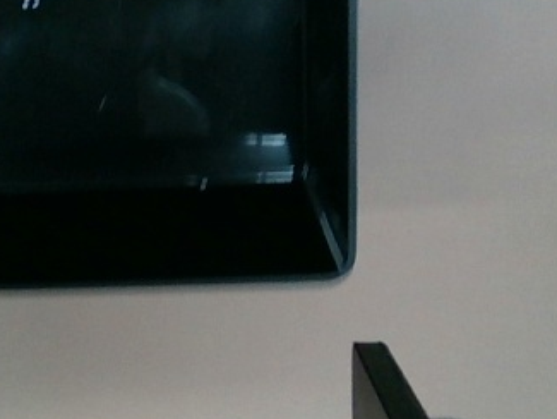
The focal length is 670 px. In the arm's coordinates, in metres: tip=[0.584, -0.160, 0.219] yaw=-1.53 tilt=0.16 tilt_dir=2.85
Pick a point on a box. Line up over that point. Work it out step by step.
Box: pixel (26, 9)
Going straight down, the gripper lands at: (200, 109)
Gap right in the image ~ -0.098 m
Gap up in the image ~ 0.059 m
Image right, in the arm's axes = (cos(yaw), sin(yaw)) = (cos(-1.53), sin(-1.53)) = (0.041, -0.999)
Image up, in the arm's axes = (-sin(yaw), cos(yaw)) = (0.999, 0.041)
Move = gap right * image right + gap up * image up = -0.098 * (0.041, -0.999) + 0.059 * (0.999, 0.041) = (0.055, 0.100) m
New position = tip + move = (0.584, -0.160) + (0.055, 0.100) = (0.639, -0.060) m
Distance to move = sqrt(0.055**2 + 0.100**2) = 0.114 m
Already lined up (within 0.02 m)? 0.114 >= 0.02, so no
